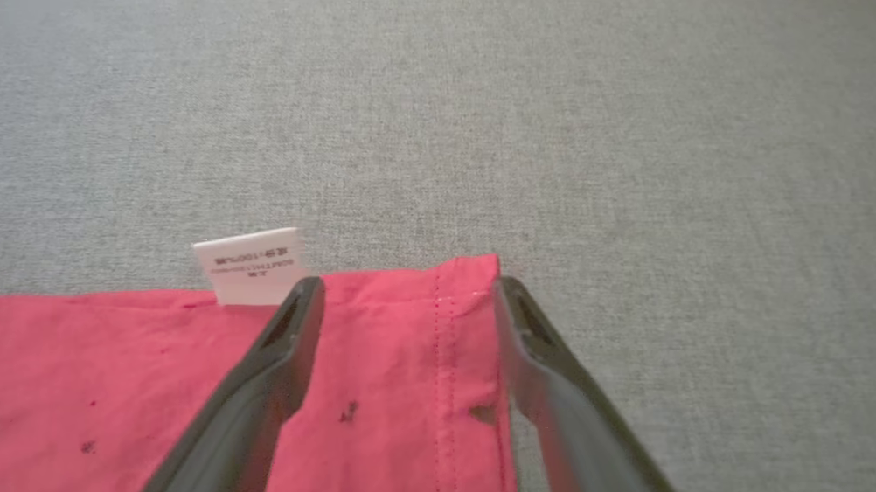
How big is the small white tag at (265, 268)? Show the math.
Physical size ≈ 2.9 cm
Endpoints: (209, 278), (301, 262)
Apparent size = √((301 − 209)² + (278 − 262)²) = 93 px
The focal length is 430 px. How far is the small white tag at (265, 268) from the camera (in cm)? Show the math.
Depth = focal length × physical size / apparent size = 430 × 2.9 / 93 = 13.4 cm
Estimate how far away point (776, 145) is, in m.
0.165
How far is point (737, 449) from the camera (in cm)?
12.2
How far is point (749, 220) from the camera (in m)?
0.151
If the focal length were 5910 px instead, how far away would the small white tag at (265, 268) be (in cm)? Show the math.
Depth = focal length × physical size / apparent size = 5910 × 2.9 / 93 = 184.3 cm
